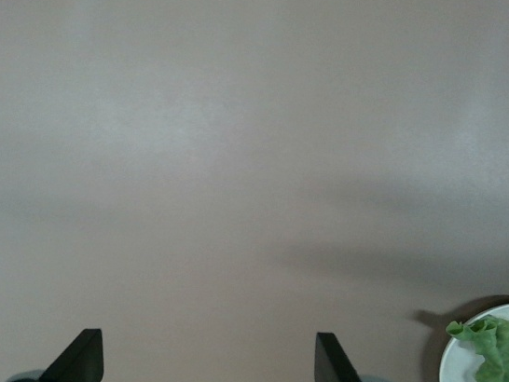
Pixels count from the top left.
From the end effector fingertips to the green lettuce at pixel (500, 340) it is 449 millimetres.
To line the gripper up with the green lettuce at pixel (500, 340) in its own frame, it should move 340 millimetres to the right and 118 millimetres down.
